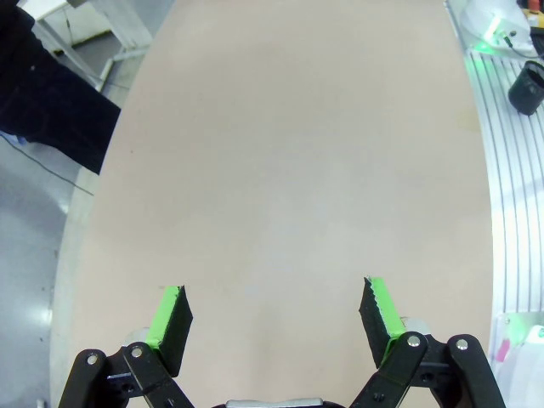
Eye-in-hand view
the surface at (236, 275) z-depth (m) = 0.378
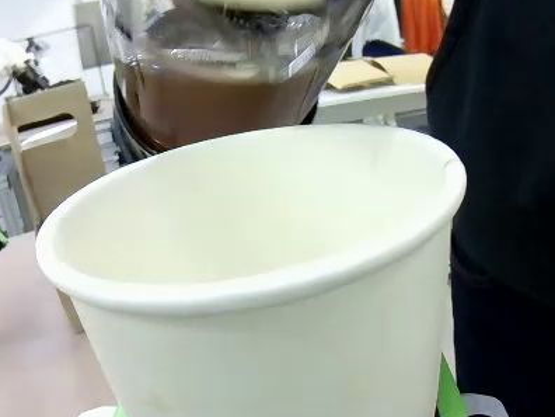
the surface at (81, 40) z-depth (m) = 5.586
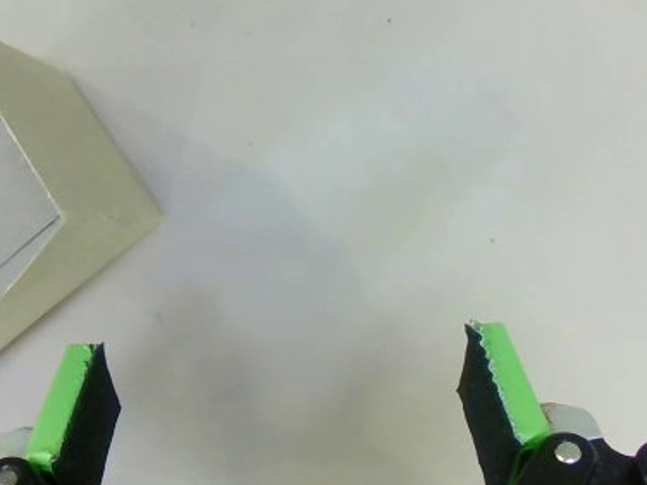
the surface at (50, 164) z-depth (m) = 0.169
